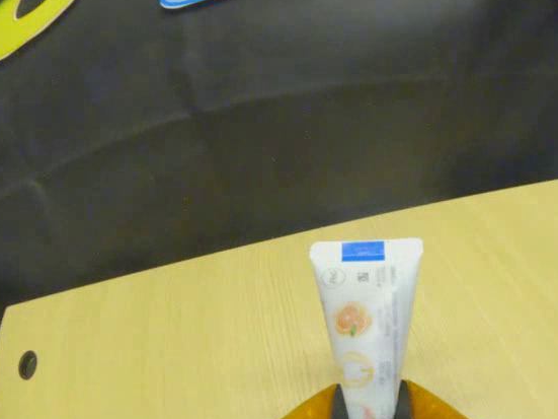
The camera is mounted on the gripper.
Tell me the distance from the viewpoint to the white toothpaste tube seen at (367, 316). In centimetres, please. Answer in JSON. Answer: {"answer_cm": 9.6}
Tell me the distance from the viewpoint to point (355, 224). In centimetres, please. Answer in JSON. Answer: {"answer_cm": 41.1}
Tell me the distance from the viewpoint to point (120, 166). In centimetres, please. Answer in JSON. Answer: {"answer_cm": 40.1}
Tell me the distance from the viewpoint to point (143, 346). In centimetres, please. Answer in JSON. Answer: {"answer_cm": 31.3}
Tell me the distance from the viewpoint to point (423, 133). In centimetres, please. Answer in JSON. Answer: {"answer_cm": 41.9}
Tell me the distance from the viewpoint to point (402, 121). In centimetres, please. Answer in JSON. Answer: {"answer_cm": 40.7}
